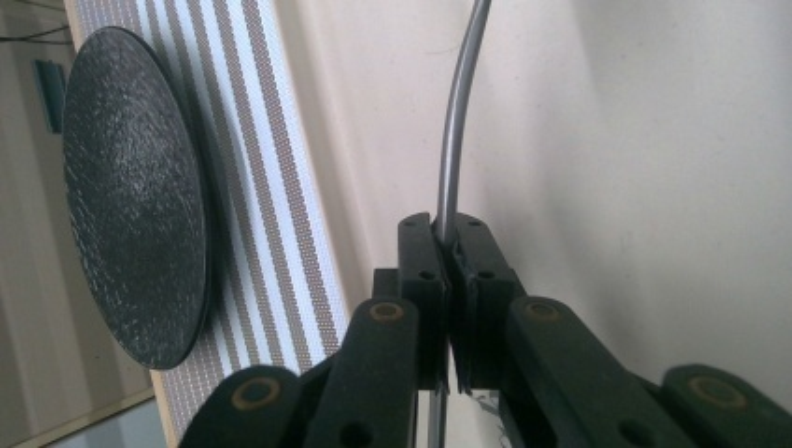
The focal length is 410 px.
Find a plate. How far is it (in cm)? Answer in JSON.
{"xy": [131, 196], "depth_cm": 27.4}
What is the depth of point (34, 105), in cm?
110.8
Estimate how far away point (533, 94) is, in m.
0.111
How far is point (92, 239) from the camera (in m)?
0.306
